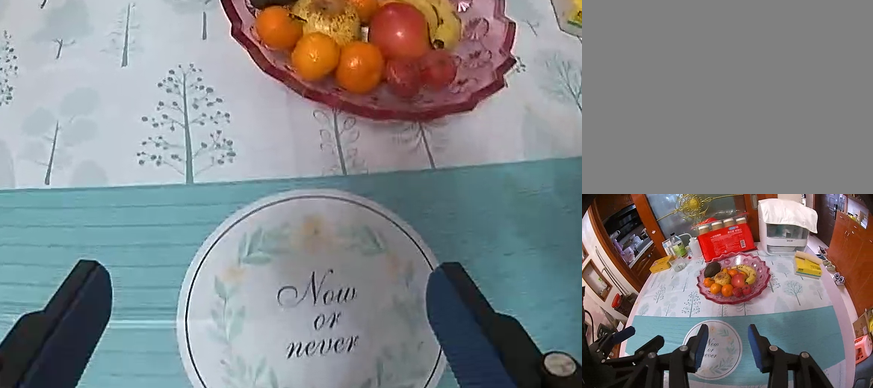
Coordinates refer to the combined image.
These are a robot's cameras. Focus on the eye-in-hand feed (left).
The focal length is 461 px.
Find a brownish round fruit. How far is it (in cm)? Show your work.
Pixel: (328, 16)
Edge pixels: (295, 3), (359, 25)
Apparent span = sqrt((359 - 295)**2 + (25 - 3)**2) = 68 px
Actual span ~ 6.2 cm
Depth = focal length * actual span / apparent span = 461 * 6.2 / 68 = 42.0 cm
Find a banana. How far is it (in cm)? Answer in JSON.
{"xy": [424, 3], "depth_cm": 42.2}
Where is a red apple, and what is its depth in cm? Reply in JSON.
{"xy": [397, 29], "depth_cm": 38.6}
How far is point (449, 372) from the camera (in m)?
0.292
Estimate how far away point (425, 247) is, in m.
0.346
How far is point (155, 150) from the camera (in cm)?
39.0
